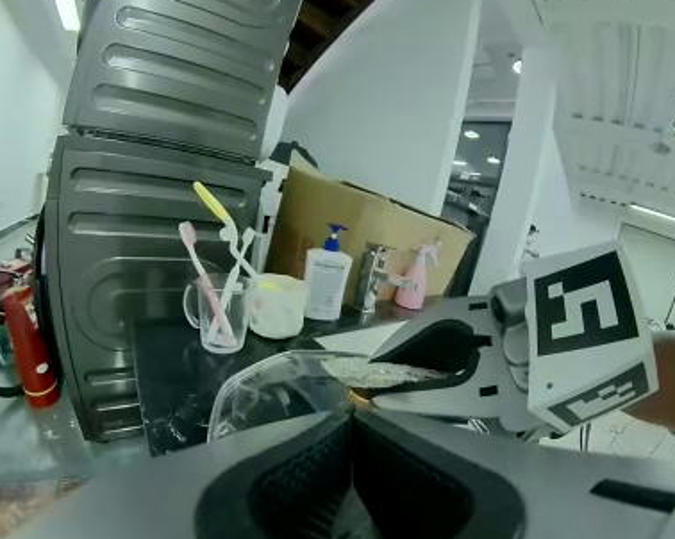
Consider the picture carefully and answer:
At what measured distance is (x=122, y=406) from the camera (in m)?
0.61

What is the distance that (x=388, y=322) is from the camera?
65.9 cm

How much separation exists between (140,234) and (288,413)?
546mm

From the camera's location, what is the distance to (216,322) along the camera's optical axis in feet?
1.19

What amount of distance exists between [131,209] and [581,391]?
2.430 feet

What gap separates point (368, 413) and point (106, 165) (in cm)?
67.6

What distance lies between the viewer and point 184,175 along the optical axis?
572 mm

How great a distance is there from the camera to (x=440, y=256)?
0.90 metres

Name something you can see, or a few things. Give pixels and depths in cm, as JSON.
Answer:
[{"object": "lid", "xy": [266, 389], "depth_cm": 30.1}]

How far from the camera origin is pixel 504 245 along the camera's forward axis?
1.68m

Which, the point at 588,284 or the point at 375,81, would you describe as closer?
the point at 588,284

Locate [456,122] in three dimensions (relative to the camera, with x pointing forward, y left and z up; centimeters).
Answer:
(114.7, -56.3, 71.0)

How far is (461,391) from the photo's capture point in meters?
0.16

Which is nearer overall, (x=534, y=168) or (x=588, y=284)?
(x=588, y=284)

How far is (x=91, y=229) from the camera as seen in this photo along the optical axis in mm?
471

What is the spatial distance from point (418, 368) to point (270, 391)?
18.8cm

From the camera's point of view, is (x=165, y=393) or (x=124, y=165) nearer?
(x=165, y=393)

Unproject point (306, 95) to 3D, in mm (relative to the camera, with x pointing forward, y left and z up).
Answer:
(1951, 249, 1392)
